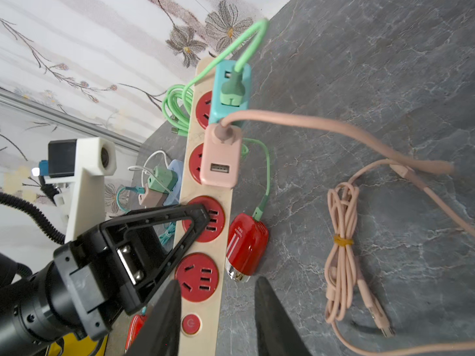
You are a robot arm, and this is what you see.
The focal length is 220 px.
[request] the beige power strip at pixel (x=197, y=346) relative to the jaws, all three axes please
I need it in centimetres. Leave out the unit. Use signs: + is right and up and forward.
[reply] -1.3, -9.8, +2.9
